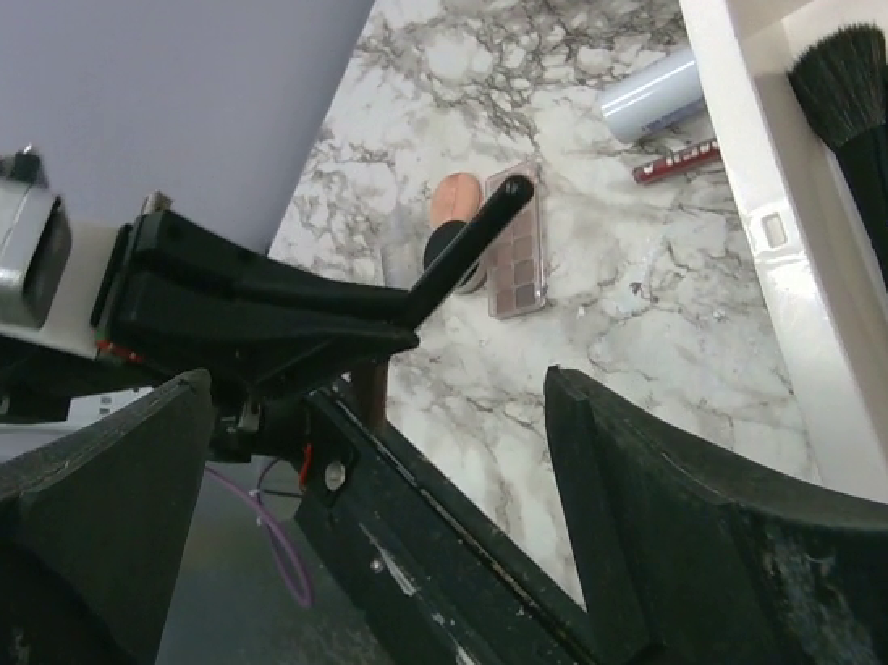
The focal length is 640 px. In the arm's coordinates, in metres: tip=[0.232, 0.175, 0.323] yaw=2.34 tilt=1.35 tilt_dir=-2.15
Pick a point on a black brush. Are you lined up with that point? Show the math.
Black brush: at (838, 76)
Where the gripper would land, going straight down: (801, 473)
Error right in the image ~ 0.089 m
Error up in the image ~ 0.110 m
Image right, in the arm's axes = (cos(yaw), sin(yaw)) = (cos(2.34), sin(2.34)) = (-0.696, 0.718)
Image up, in the arm's axes = (-sin(yaw), cos(yaw)) = (-0.718, -0.696)
Move = error right * image right + error up * image up = 0.089 * (-0.696, 0.718) + 0.110 * (-0.718, -0.696) = (-0.141, -0.013) m
Goal = tip + move = (0.232, 0.175) + (-0.141, -0.013) = (0.091, 0.162) m
Length of the move = sqrt((-0.141)**2 + (-0.013)**2) = 0.142 m
Lined up (within 0.02 m)? 0.142 >= 0.02, so no
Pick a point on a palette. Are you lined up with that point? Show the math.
Palette: at (515, 258)
Where the gripper would land, going straight down: (801, 473)
Error right in the image ~ -0.174 m
Error up in the image ~ 0.192 m
Image right, in the arm's axes = (cos(yaw), sin(yaw)) = (cos(2.34), sin(2.34)) = (-0.696, 0.718)
Image up, in the arm's axes = (-sin(yaw), cos(yaw)) = (-0.718, -0.696)
Move = error right * image right + error up * image up = -0.174 * (-0.696, 0.718) + 0.192 * (-0.718, -0.696) = (-0.017, -0.259) m
Goal = tip + move = (0.232, 0.175) + (-0.017, -0.259) = (0.215, -0.084) m
Length of the move = sqrt((-0.017)**2 + (-0.259)**2) = 0.260 m
Lined up (within 0.02 m)? 0.260 >= 0.02, so no
